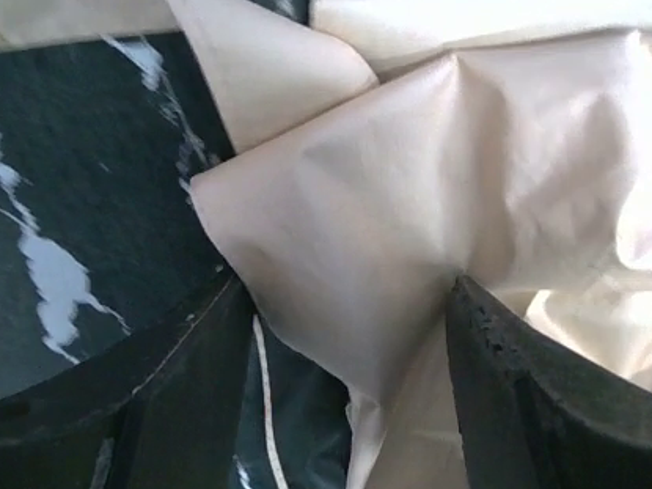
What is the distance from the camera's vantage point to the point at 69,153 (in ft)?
0.435

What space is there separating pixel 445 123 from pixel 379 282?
34mm

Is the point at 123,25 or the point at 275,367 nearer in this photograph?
the point at 123,25

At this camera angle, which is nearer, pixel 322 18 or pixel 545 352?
pixel 545 352

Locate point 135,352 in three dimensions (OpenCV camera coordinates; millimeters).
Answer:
(-26, 15, 97)

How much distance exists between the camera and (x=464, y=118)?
0.128m

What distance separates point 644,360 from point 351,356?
7.1 centimetres

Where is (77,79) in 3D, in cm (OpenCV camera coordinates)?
(-4.6, -3.1, 12.6)

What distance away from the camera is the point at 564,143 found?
127 mm

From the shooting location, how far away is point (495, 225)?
0.442ft

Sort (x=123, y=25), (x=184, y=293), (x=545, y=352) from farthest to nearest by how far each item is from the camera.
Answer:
(x=184, y=293) → (x=123, y=25) → (x=545, y=352)

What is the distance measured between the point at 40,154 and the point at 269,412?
0.084m

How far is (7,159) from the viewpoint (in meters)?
0.131

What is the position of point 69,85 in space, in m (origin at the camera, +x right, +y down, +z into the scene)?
(-0.047, -0.029, 0.126)

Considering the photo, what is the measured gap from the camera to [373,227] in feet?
0.433

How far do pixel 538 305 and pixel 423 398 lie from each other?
0.032 meters

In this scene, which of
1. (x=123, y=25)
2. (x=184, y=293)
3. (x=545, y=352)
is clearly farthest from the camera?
(x=184, y=293)

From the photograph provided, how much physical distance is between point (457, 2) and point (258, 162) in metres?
0.048

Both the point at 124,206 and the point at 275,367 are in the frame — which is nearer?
the point at 124,206

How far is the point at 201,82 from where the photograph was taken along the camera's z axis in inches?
5.09

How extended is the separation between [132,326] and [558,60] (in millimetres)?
106

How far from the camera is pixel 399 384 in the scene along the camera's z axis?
0.481 ft

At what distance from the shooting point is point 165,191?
0.457ft
